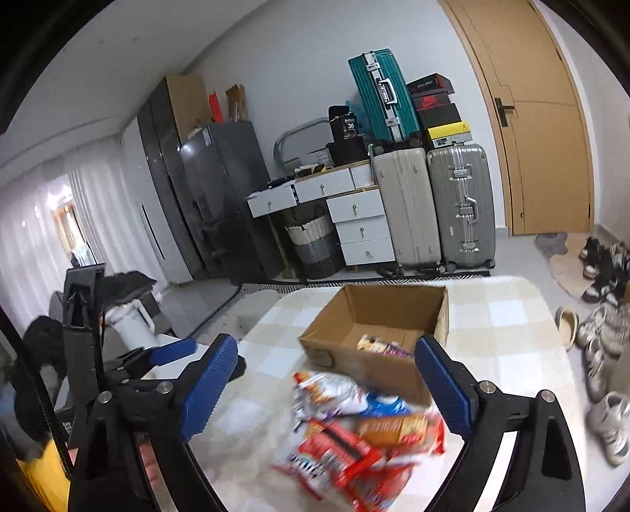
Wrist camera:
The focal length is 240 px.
The surface at (325, 179) and the surface at (232, 247) are 4.0ft apart.
Along the camera's viewing axis, the surface at (337, 315) is 1.6ft out.
The surface at (447, 261) and the surface at (456, 180) sit about 2.0ft from each other.
The surface at (456, 180) sits 4.5ft from the camera.
From where the picture was taken, the surface at (455, 273) is about 5.3ft away.
The distance between the lens and the surface at (325, 179) is 5.7ft.
Comparing the surface at (447, 261) with the surface at (232, 247), the object at greater depth is the surface at (232, 247).
